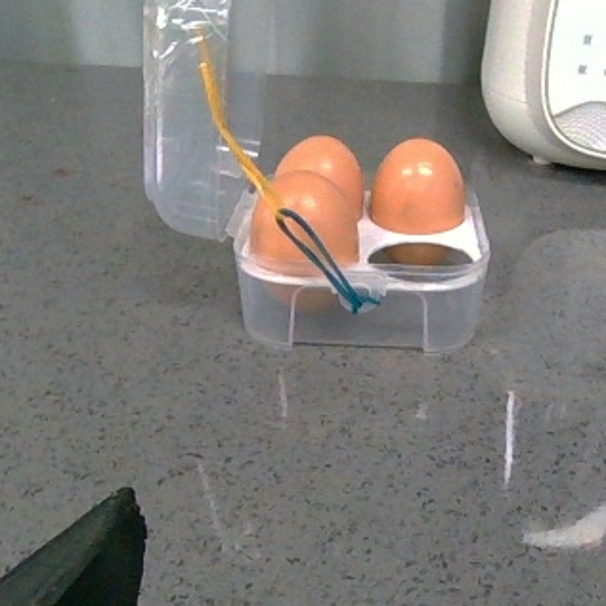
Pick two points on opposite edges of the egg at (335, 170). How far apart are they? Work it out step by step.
Actual span ≈ 3.4 cm
Opposite edges: (293, 149), (365, 185)
Apparent span = √((365 − 293)² + (185 − 149)²) = 80 px
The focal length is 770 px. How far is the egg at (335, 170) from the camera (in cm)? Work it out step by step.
Depth = focal length × actual span / apparent span = 770 × 3.4 / 80 = 32.7 cm
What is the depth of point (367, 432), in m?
0.26
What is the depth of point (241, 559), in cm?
20.9
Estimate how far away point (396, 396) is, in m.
0.28
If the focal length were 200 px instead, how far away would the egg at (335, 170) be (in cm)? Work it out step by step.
Depth = focal length × actual span / apparent span = 200 × 3.4 / 80 = 8.5 cm
